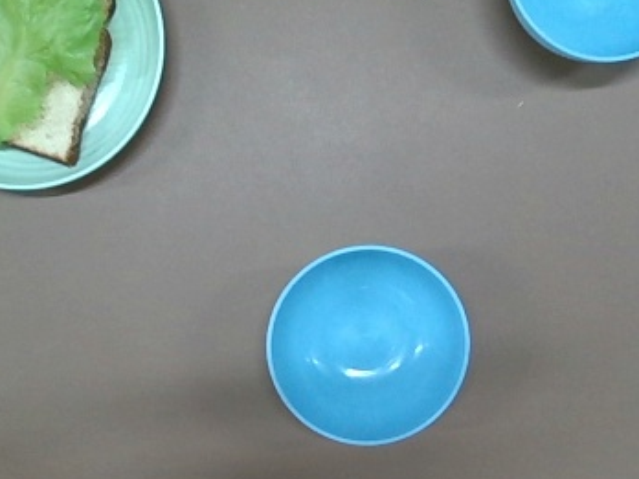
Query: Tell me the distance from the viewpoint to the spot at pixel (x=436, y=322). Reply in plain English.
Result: About 19.3 inches from the camera.
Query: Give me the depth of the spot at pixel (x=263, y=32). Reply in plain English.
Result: Close to 20.3 inches.
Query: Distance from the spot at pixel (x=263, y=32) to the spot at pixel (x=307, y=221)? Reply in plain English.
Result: I'd say 5.4 inches.
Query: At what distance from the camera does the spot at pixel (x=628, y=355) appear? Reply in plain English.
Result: Maybe 20.5 inches.
